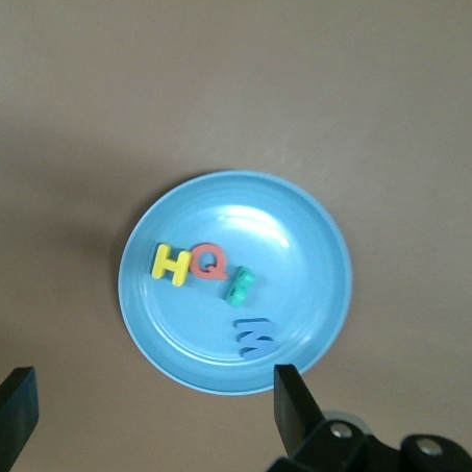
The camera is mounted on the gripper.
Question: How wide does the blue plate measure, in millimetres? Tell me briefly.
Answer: About 197 mm across.

